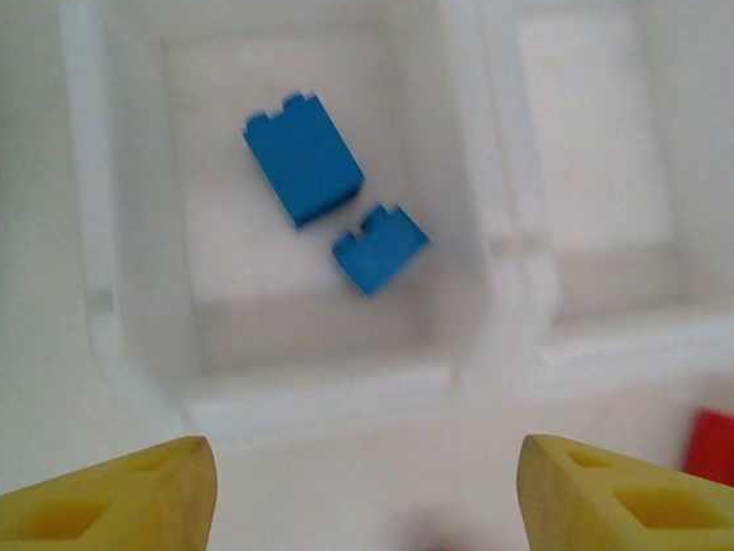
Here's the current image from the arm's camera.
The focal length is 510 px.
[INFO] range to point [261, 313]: 8.4 inches
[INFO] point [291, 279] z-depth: 8.5 inches
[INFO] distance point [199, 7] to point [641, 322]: 8.4 inches
